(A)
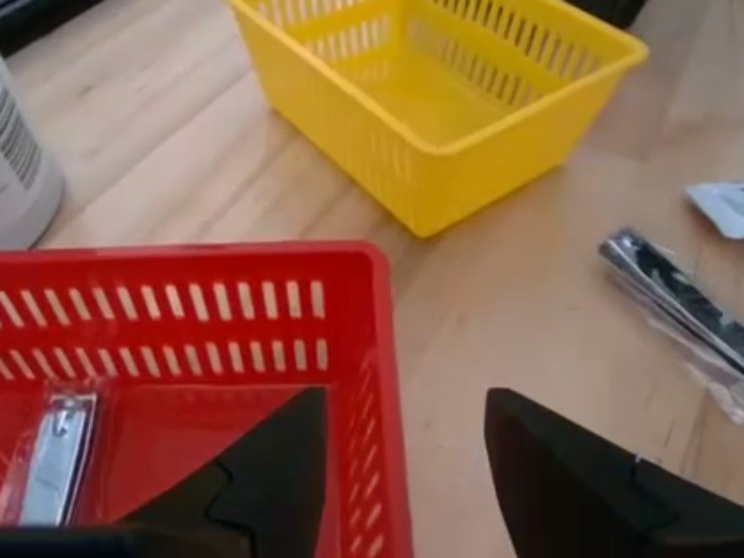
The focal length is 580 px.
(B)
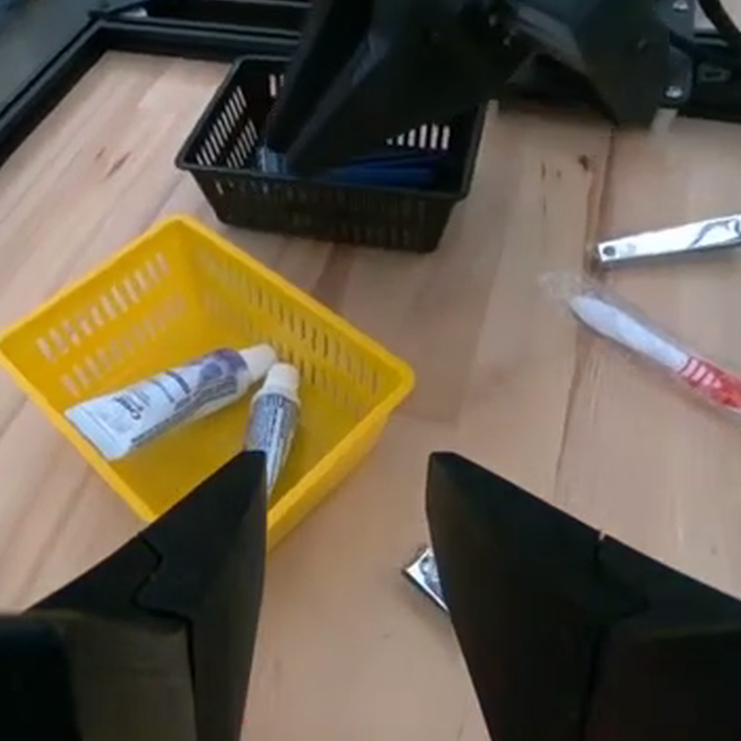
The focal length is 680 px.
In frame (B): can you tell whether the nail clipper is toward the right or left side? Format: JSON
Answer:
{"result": "right"}
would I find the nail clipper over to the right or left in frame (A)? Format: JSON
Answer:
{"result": "left"}
